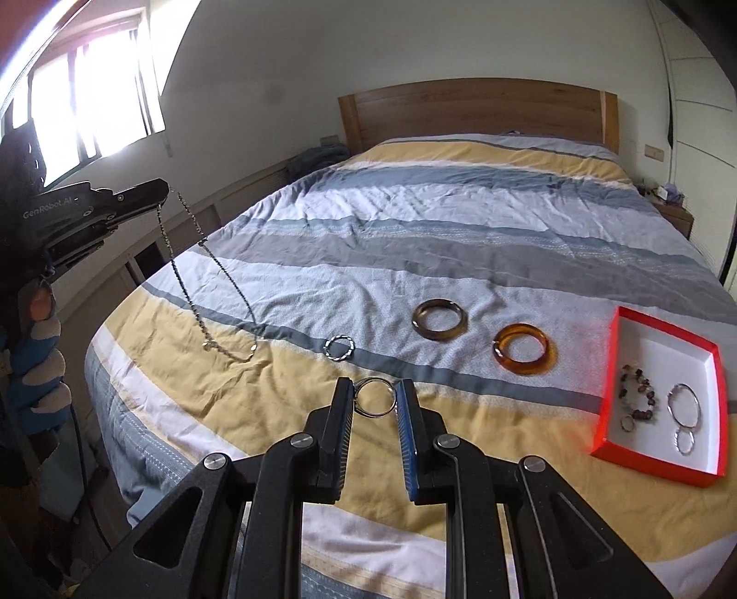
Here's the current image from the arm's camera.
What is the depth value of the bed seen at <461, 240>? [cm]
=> It's roughly 56.2 centimeters from the lens.
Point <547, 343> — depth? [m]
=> Its depth is about 0.303 meters.
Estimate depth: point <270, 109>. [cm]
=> The camera is 153.8 centimeters from point <270, 109>.
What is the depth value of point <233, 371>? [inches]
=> Close to 14.7 inches.
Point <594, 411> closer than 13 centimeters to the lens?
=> no
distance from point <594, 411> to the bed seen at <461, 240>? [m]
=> The distance is about 0.428 meters.
